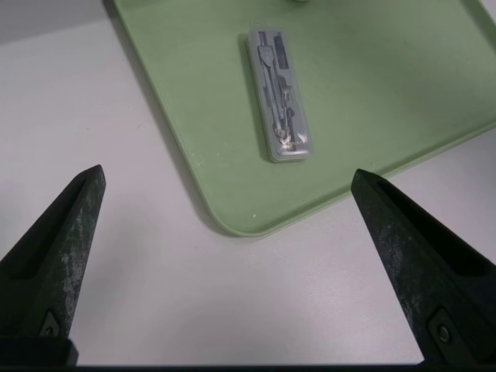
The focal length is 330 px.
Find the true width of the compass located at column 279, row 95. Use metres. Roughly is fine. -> 0.04
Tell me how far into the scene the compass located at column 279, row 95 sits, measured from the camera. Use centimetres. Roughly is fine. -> 28
